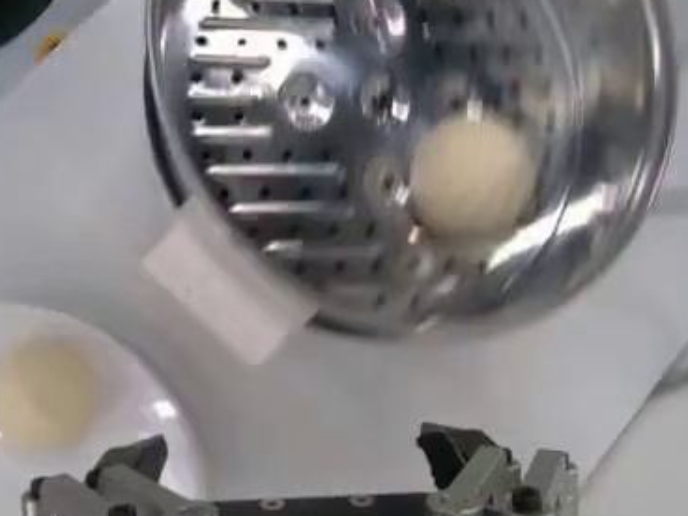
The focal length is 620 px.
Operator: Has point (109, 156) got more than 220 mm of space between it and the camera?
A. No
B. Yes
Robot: B. Yes
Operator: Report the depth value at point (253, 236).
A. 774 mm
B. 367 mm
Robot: B. 367 mm
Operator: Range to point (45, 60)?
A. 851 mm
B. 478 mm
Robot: B. 478 mm
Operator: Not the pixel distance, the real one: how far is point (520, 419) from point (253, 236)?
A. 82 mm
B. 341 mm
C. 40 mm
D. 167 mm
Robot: B. 341 mm
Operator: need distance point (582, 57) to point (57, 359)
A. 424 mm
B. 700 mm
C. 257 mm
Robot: A. 424 mm
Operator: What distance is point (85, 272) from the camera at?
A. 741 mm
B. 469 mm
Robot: B. 469 mm
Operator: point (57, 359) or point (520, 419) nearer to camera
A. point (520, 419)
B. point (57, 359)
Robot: B. point (57, 359)
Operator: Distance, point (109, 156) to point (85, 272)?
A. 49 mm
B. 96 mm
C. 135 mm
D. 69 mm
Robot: B. 96 mm
